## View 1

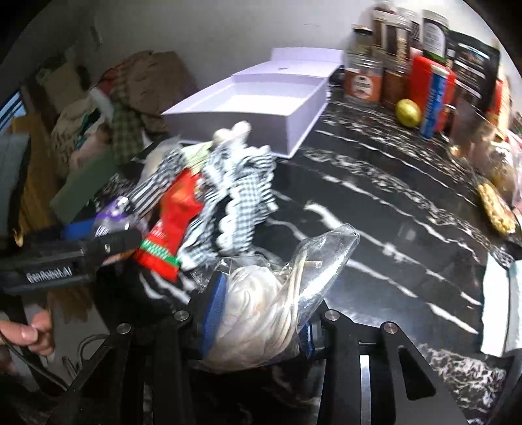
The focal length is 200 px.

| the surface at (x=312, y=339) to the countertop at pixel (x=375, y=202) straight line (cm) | 16.6 |
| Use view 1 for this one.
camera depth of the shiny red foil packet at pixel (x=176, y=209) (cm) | 15.4 |
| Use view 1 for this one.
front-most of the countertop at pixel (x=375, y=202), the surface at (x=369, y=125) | countertop at pixel (x=375, y=202) |
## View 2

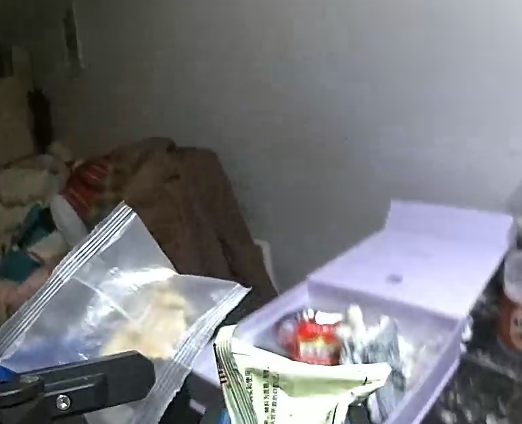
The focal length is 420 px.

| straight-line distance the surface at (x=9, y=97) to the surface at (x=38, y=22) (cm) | 60.3 |
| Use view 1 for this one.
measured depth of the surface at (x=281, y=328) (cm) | 8.0 |
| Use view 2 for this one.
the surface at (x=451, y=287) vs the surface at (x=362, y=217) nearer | surface at (x=451, y=287) |
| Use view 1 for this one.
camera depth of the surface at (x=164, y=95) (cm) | 66.8 |
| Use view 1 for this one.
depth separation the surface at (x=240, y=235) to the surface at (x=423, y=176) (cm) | 5.6 |
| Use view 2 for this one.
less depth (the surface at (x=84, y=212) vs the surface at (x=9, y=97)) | surface at (x=84, y=212) |
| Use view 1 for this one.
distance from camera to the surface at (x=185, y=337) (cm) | 6.5 |
